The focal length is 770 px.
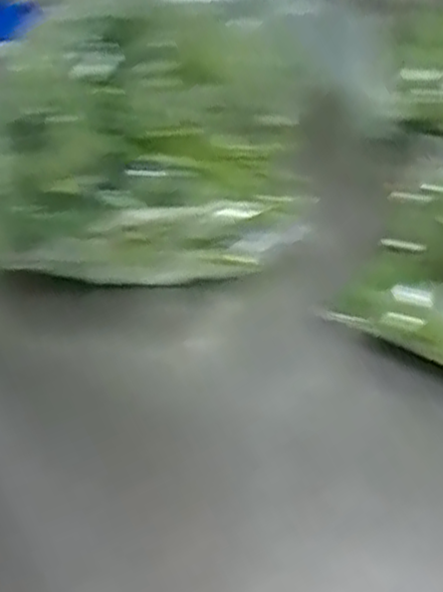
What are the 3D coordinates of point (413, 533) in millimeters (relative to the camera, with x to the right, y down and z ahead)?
(167, 206, 646)

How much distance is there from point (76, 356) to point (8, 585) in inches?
9.98

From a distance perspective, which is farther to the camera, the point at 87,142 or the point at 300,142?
the point at 300,142

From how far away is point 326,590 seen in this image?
63.0 cm

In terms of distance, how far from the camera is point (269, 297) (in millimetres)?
796

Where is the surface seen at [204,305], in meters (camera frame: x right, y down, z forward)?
(-0.017, 0.010, 0.776)

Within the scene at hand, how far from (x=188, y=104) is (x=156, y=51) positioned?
5.6 centimetres

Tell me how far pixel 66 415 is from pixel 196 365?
0.149 meters

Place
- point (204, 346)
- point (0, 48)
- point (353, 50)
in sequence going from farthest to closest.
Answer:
point (0, 48), point (204, 346), point (353, 50)

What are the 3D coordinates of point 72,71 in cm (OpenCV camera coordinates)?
(-11.6, -17.4, 62.8)

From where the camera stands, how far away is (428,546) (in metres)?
0.632

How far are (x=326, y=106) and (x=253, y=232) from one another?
0.137 m

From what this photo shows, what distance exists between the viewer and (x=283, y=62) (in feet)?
2.275

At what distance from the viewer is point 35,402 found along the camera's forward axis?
2.662ft

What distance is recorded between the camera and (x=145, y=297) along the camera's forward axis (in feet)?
2.469

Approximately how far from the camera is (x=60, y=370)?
2.603 feet

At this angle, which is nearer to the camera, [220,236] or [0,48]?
[220,236]

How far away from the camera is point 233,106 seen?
27.44 inches

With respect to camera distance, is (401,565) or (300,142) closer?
(401,565)

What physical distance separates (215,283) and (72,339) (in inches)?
6.00

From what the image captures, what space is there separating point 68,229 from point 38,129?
0.273ft

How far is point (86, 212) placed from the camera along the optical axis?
651 mm

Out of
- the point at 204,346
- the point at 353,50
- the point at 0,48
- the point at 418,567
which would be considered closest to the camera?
the point at 418,567
